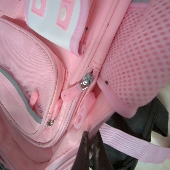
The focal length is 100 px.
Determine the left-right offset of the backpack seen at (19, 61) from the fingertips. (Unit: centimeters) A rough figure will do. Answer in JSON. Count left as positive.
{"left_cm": 12}
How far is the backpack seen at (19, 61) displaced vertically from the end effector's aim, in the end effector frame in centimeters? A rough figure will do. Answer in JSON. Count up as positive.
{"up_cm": 5}
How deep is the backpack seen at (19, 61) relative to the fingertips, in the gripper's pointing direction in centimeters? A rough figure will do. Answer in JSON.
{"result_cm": 10}
